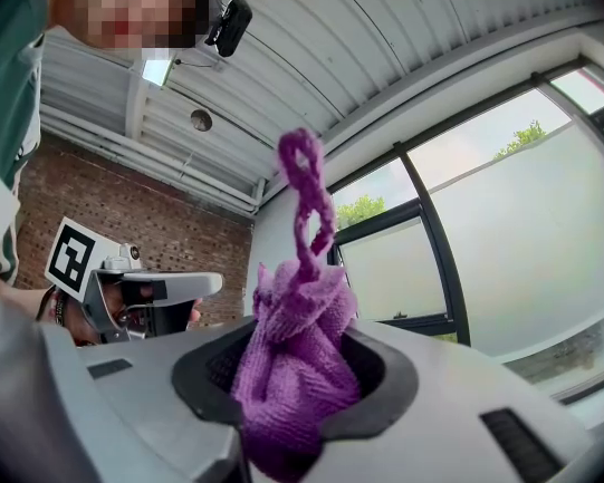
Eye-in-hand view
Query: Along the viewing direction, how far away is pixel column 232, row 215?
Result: 7.2 feet
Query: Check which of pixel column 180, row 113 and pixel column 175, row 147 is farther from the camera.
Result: Pixel column 175, row 147
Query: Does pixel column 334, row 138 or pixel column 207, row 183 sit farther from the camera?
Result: Pixel column 207, row 183
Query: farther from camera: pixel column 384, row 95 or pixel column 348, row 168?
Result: Pixel column 348, row 168
